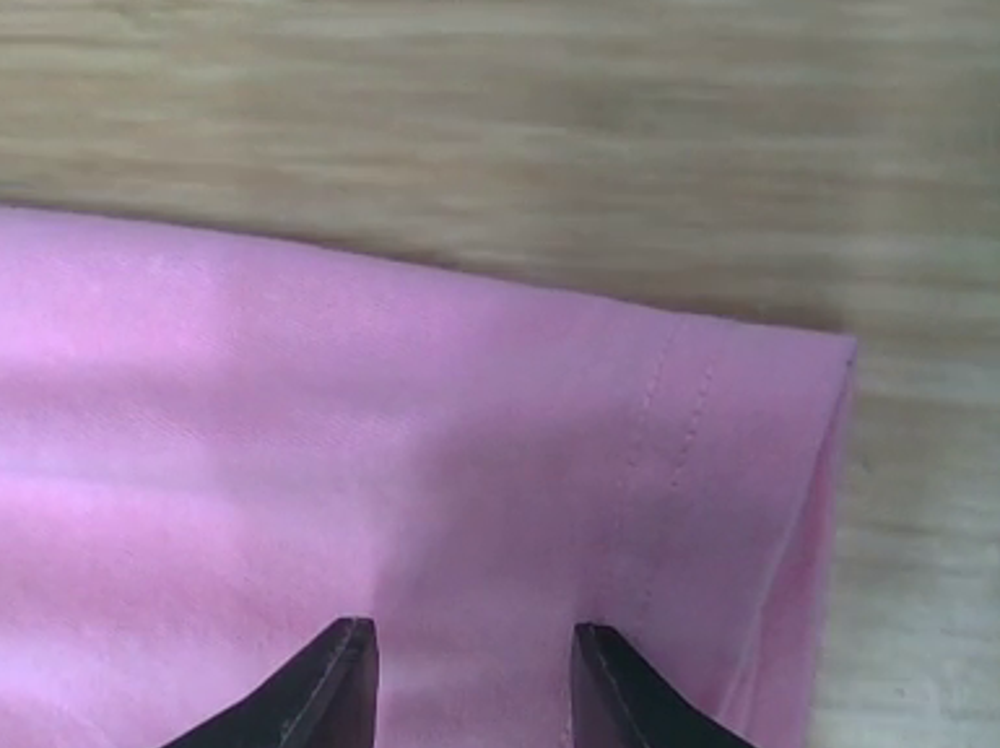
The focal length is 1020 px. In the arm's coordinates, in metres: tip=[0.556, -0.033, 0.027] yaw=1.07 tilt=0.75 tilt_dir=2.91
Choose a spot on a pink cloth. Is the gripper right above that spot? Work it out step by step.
Pink cloth: pixel (19, 481)
Going straight down, the gripper lands at: (480, 630)
Error right in the image ~ -0.080 m
Error up in the image ~ 0.020 m
Image right, in the arm's axes = (cos(yaw), sin(yaw)) = (cos(1.07), sin(1.07)) = (0.480, 0.877)
Image up, in the arm's axes = (-sin(yaw), cos(yaw)) = (-0.877, 0.480)
Move = error right * image right + error up * image up = -0.080 * (0.480, 0.877) + 0.020 * (-0.877, 0.480) = (-0.056, -0.061) m
Target = tip + move = (0.556, -0.033) + (-0.056, -0.061) = (0.500, -0.094) m
Length of the move = sqrt((-0.056)**2 + (-0.061)**2) = 0.083 m
Lined up (within 0.02 m)? 0.083 >= 0.02, so no
